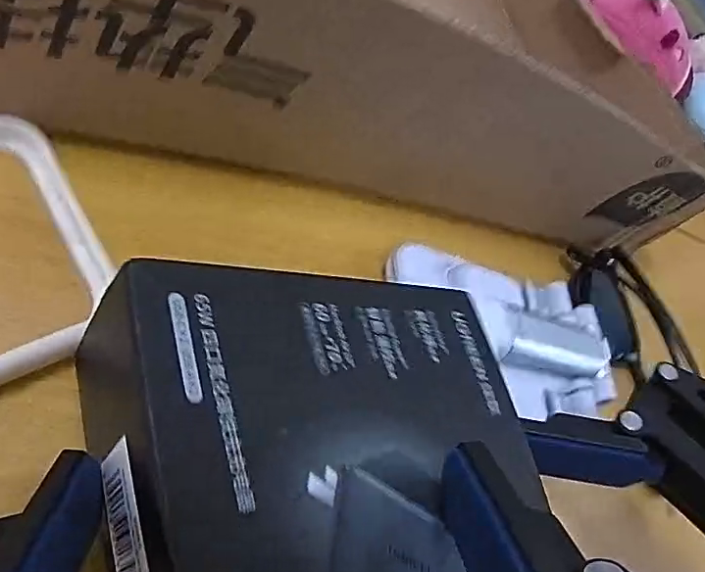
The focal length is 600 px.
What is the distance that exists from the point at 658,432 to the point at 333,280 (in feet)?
0.352

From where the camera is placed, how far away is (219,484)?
95mm

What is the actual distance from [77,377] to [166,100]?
0.081 metres

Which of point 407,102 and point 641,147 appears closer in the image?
point 407,102

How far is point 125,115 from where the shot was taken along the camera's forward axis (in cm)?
16.0

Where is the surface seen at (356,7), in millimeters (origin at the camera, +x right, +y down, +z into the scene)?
(3, -71, 142)

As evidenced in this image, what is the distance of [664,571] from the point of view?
0.771 ft

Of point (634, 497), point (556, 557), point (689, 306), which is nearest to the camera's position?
point (556, 557)

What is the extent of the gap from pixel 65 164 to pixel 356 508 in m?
0.127

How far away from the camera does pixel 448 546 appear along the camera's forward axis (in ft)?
0.375

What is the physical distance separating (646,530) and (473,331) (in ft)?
0.561

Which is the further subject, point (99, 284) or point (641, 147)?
point (641, 147)

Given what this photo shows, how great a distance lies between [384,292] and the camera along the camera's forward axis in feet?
0.462

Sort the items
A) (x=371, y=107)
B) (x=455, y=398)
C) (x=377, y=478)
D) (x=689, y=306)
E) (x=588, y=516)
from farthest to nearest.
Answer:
(x=689, y=306)
(x=588, y=516)
(x=371, y=107)
(x=455, y=398)
(x=377, y=478)

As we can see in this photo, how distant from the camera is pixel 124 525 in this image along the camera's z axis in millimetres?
99

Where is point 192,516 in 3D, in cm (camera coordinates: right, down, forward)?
(-2.5, 3.7, 9.0)

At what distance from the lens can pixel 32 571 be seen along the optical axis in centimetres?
7.3

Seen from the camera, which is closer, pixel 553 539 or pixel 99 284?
pixel 553 539

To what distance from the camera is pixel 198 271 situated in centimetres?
11.4

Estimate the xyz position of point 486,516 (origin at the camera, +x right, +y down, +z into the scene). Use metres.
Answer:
(0.024, 0.039, 0.096)

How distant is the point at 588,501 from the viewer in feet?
0.732

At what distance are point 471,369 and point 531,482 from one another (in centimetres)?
3.2

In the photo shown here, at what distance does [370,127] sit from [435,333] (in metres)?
0.080
